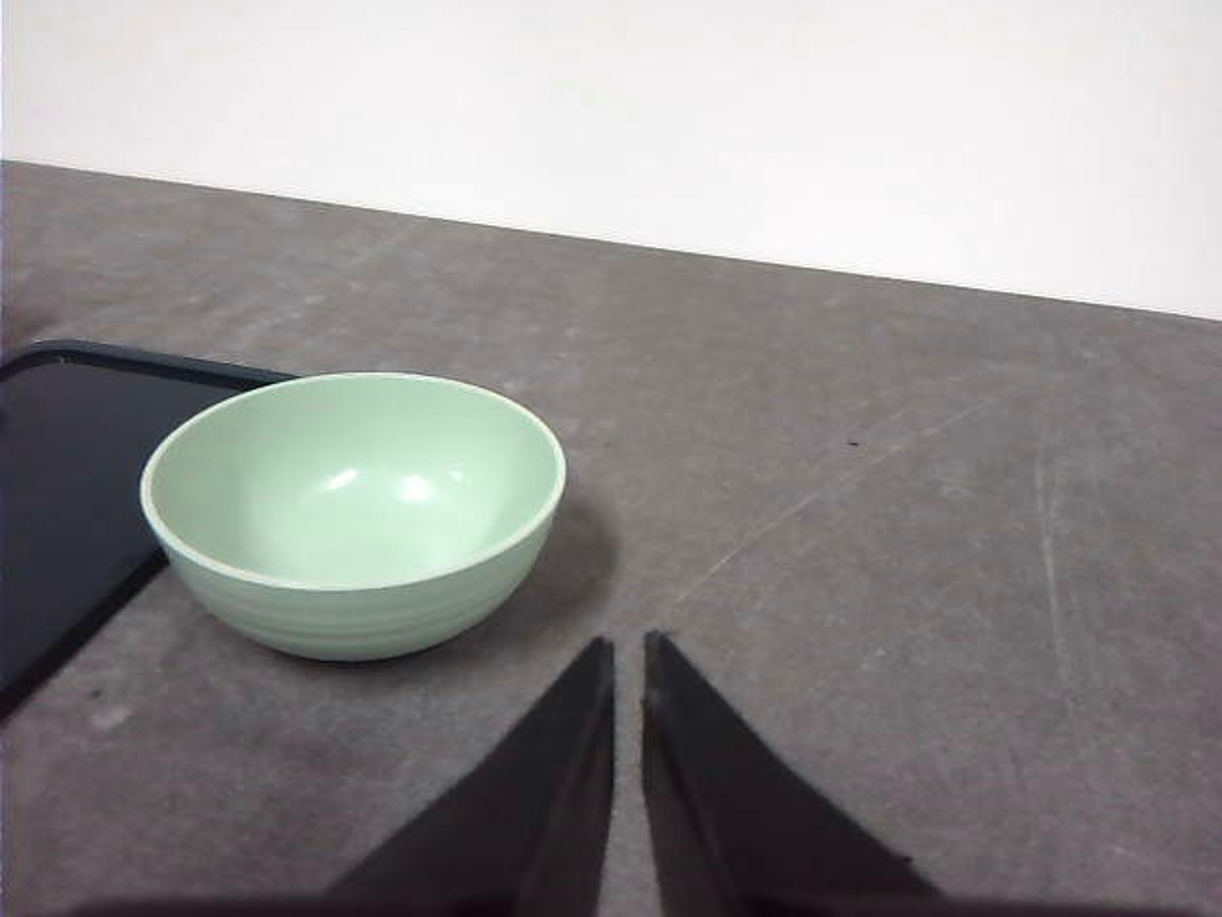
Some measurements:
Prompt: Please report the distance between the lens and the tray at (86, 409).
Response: 406 millimetres

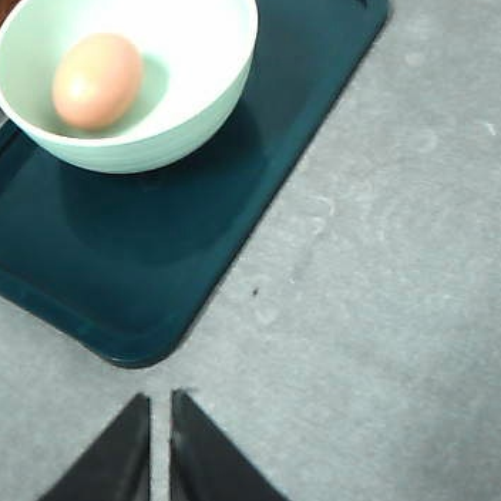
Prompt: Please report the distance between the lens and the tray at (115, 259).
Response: 321 millimetres

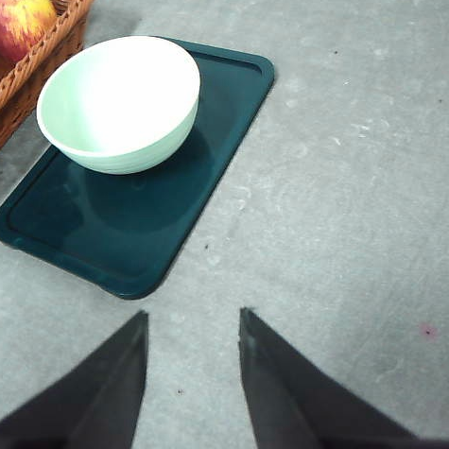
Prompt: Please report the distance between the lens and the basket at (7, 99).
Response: 370 millimetres

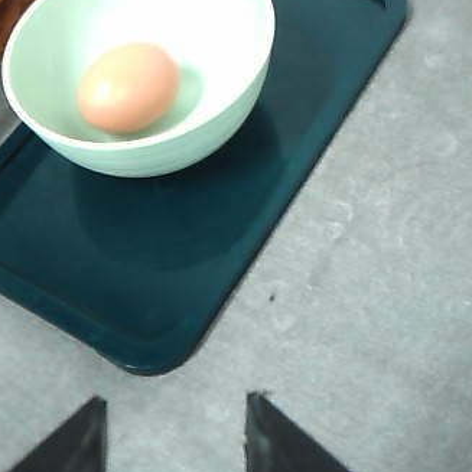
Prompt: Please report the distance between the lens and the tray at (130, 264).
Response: 320 millimetres

